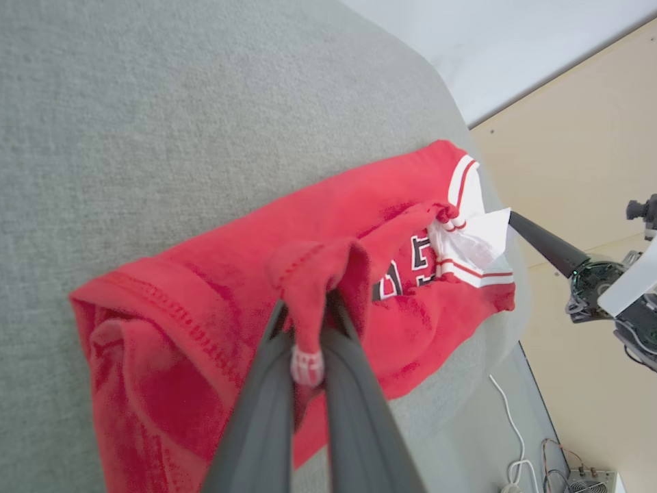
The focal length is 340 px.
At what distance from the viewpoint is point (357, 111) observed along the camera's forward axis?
0.299 m

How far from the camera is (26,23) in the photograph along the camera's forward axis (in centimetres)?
12.7

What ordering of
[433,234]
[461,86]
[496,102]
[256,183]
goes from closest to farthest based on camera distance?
[256,183], [433,234], [461,86], [496,102]

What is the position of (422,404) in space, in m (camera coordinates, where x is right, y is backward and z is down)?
(0.065, -0.247, 0.110)

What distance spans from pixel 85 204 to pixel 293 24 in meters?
0.246

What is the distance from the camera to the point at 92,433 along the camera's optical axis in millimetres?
105

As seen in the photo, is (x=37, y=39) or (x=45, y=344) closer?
(x=45, y=344)

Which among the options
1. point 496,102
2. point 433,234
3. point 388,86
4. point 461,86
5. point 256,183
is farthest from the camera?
point 496,102

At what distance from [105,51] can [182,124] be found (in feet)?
0.157

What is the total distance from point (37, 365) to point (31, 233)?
0.044m

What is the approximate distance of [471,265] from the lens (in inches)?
12.12

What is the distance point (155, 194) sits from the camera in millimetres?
142

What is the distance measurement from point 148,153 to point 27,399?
10.4cm

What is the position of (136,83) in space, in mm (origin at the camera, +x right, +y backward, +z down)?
(-93, -154, -79)

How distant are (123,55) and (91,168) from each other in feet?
0.229

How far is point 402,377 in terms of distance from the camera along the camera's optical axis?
0.219 metres

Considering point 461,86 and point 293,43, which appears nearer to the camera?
point 293,43

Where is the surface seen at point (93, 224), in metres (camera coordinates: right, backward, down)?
(-0.089, -0.122, -0.008)

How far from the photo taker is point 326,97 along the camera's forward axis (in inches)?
10.76

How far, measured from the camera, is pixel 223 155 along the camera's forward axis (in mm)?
176

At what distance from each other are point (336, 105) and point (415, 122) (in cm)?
12.9

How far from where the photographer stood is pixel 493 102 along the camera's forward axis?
1.191 m
